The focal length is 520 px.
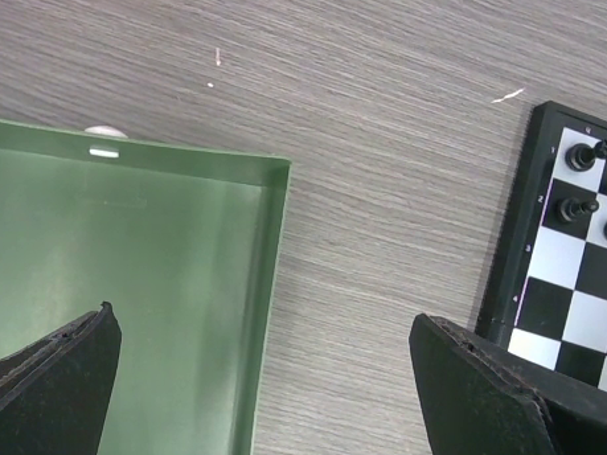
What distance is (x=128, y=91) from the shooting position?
30.0cm

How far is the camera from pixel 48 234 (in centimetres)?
28.2

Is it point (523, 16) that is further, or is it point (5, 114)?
point (523, 16)

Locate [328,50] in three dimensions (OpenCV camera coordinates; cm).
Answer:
(1.5, -10.7, 32.5)

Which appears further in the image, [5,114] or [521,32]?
[521,32]

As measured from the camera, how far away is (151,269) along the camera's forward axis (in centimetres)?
29.1

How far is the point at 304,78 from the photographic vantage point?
320mm

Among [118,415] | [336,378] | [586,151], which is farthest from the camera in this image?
[586,151]

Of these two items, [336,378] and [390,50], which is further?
[390,50]

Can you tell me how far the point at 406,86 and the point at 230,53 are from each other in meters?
0.110

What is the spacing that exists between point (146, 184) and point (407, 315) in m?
0.174

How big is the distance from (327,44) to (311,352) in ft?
0.612

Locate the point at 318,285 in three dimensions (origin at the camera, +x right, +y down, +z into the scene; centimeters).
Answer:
(0.8, 3.4, 30.9)

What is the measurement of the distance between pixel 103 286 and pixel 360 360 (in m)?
0.155

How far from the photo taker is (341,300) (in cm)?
31.0

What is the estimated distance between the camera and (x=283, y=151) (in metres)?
0.314

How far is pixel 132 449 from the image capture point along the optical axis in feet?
0.911

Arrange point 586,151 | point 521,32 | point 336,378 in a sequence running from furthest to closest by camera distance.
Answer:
point 521,32, point 586,151, point 336,378

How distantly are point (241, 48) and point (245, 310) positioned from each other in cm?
15.5

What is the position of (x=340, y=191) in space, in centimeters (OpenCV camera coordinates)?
(2.2, -2.2, 31.7)

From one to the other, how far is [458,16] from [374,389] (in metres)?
0.240

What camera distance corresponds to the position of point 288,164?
0.820ft

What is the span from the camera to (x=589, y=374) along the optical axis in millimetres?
318
